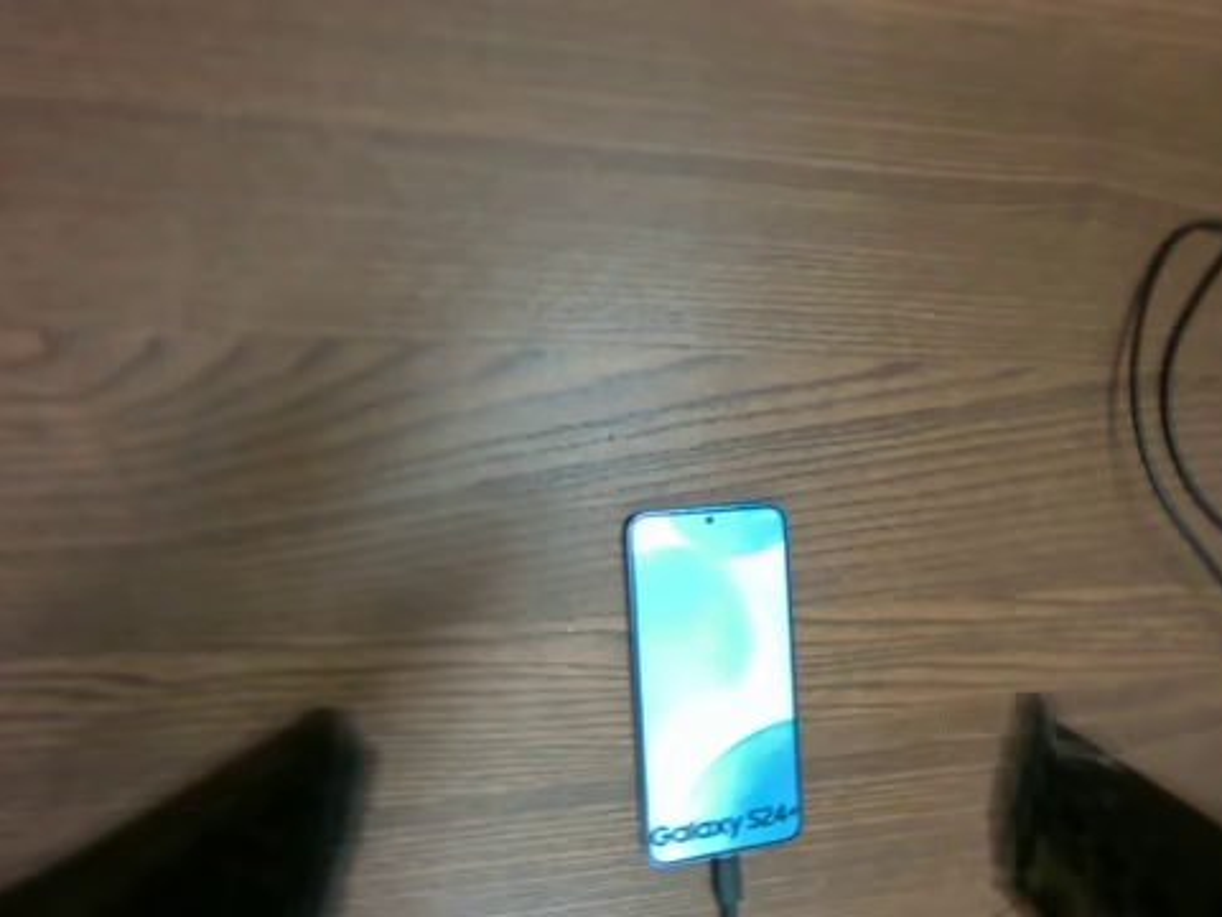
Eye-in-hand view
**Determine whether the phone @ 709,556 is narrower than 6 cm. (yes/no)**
No.

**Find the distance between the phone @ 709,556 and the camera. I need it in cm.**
It's 37.3 cm away.

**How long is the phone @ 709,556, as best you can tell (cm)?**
I'd guess 15.8 cm.

